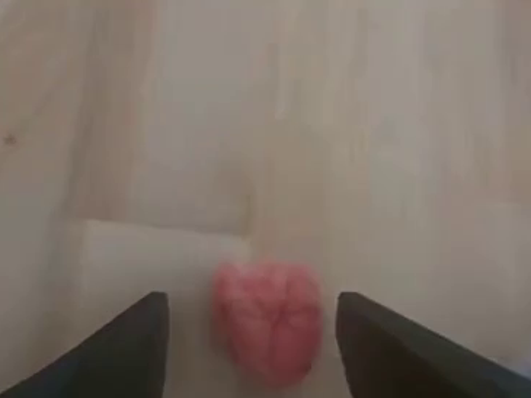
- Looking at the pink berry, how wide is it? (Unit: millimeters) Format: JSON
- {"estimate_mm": 26}
